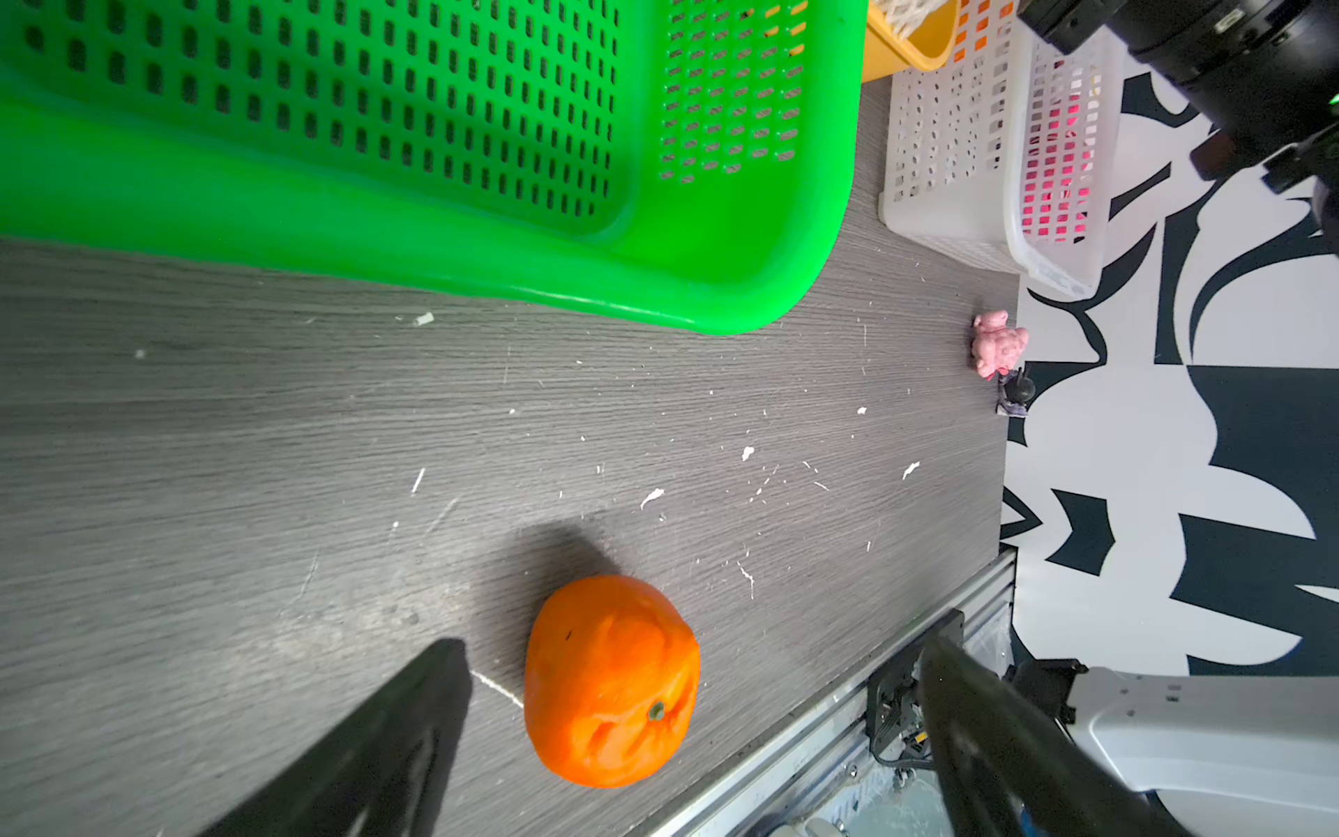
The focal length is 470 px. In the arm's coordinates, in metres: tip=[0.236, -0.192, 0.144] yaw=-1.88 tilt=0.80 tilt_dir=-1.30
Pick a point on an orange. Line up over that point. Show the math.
Orange: pixel (616, 655)
Going straight down, the gripper lands at: (478, 519)
Offset right in the image ≈ 0.032 m
Offset up in the image ≈ -0.043 m
Image right, in the arm's axes = (cos(yaw), sin(yaw)) = (cos(-1.88), sin(-1.88)) = (-0.304, -0.953)
Image up, in the arm's axes = (-sin(yaw), cos(yaw)) = (0.953, -0.304)
Move = offset right × image right + offset up × image up = 0.032 × (-0.304, -0.953) + (-0.043) × (0.953, -0.304) = (-0.051, -0.017) m
New position = tip + move = (0.236, -0.192) + (-0.051, -0.017) = (0.185, -0.209) m
Length of the move = √((-0.051)² + (-0.017)²) = 0.054 m
Lined up before moving (within 0.02 m)? 0.054 ≥ 0.02, so no
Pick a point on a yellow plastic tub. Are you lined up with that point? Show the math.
Yellow plastic tub: pixel (918, 50)
Going straight down, the gripper lands at: (478, 519)
Offset right in the image ≈ 0.219 m
Offset up in the image ≈ 0.227 m
Image right, in the arm's axes = (cos(yaw), sin(yaw)) = (cos(-1.88), sin(-1.88)) = (-0.304, -0.953)
Image up, in the arm's axes = (-sin(yaw), cos(yaw)) = (0.953, -0.304)
Move = offset right × image right + offset up × image up = 0.219 × (-0.304, -0.953) + 0.227 × (0.953, -0.304) = (0.150, -0.278) m
New position = tip + move = (0.236, -0.192) + (0.150, -0.278) = (0.386, -0.470) m
Length of the move = √(0.150² + (-0.278)²) = 0.316 m
Lined up (within 0.02 m)? 0.316 ≥ 0.02, so no
